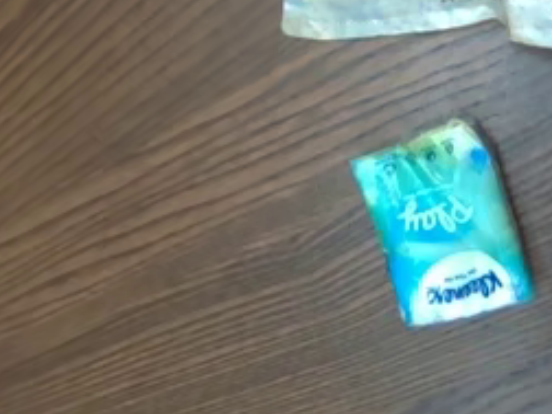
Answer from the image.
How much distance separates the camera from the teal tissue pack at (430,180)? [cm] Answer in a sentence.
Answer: Measured from the camera, the teal tissue pack at (430,180) is 27.1 cm away.
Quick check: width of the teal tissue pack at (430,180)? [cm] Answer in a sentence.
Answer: For the teal tissue pack at (430,180), the width is 4.8 cm.
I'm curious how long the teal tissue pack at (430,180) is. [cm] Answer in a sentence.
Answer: The maximum extent of the teal tissue pack at (430,180) is roughly 7.2 cm.
